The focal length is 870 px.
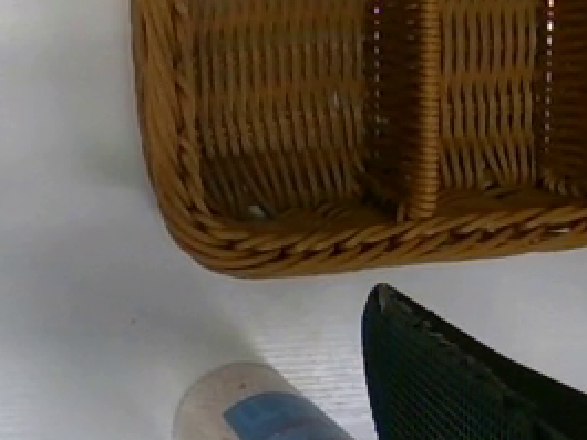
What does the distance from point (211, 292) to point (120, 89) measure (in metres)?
0.095

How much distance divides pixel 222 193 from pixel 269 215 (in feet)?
0.076

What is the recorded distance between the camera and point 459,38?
15.30 inches

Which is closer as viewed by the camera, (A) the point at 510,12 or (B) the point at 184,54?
(B) the point at 184,54

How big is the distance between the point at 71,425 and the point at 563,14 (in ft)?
0.887

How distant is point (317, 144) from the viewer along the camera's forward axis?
373mm

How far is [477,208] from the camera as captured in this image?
358 millimetres

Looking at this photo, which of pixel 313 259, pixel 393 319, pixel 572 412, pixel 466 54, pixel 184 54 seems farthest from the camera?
pixel 466 54

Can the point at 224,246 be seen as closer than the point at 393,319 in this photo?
No

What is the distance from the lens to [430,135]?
0.329 meters

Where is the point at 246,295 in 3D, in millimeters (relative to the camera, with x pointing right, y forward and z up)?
(-21, 378, -32)

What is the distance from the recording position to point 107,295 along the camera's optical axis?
353 millimetres

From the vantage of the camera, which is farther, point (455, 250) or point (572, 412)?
point (455, 250)

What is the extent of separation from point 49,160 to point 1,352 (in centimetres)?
8.1

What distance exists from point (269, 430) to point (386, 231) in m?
0.084

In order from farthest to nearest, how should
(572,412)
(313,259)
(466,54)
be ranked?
1. (466,54)
2. (313,259)
3. (572,412)

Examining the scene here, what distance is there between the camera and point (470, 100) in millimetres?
396

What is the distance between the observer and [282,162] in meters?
0.367

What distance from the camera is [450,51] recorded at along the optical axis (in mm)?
388

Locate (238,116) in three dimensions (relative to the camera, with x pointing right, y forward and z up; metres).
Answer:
(-0.023, 0.354, 0.042)

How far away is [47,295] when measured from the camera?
1.127 ft

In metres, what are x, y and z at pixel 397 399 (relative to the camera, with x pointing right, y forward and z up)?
(0.014, 0.129, -0.026)

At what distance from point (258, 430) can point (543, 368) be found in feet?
0.590
